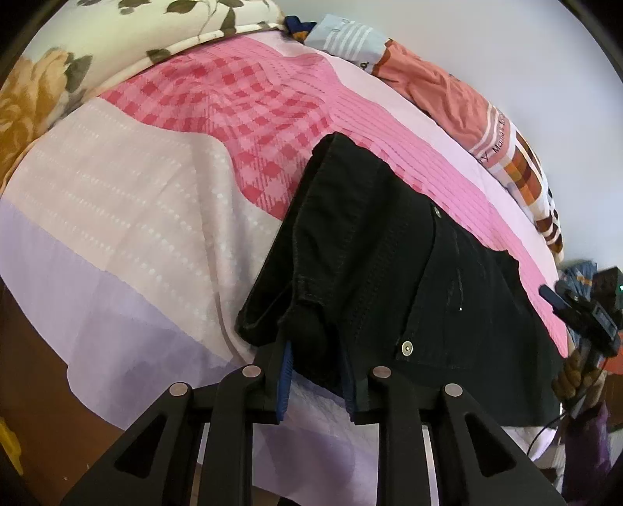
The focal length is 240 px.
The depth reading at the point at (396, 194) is 159 millimetres.
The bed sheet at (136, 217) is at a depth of 126 millimetres.
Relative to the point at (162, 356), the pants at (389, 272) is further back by 39 millimetres.
